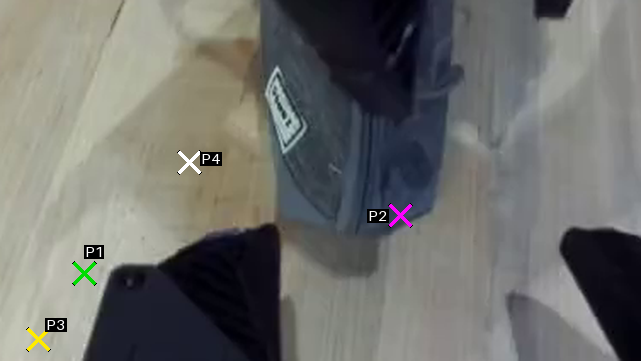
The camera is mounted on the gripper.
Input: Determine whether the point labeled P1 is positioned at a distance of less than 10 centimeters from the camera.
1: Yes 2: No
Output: 2: No
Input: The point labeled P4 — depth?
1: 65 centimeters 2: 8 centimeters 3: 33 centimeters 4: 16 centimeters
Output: 3: 33 centimeters
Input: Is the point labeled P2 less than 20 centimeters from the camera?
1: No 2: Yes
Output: 1: No
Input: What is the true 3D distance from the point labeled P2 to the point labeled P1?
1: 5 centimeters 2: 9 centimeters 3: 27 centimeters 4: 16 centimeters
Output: 4: 16 centimeters
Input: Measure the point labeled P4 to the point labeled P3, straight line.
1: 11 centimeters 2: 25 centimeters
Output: 1: 11 centimeters
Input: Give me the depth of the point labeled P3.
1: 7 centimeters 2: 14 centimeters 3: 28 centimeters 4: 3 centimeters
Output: 3: 28 centimeters
